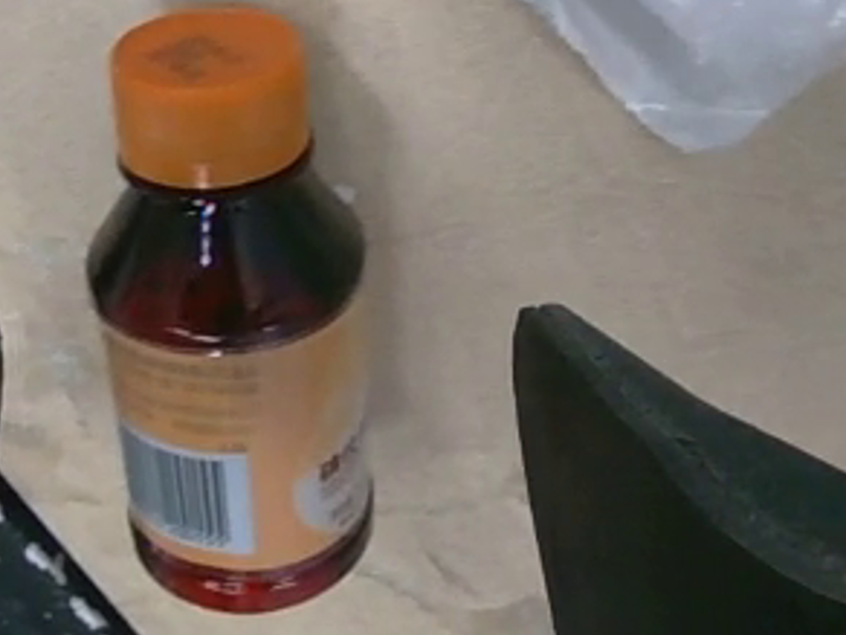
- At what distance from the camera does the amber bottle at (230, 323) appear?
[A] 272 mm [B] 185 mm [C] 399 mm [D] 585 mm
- [B] 185 mm
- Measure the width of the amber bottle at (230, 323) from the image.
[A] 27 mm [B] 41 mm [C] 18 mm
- [B] 41 mm
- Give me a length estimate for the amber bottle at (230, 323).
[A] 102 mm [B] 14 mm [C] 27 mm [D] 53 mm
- [A] 102 mm
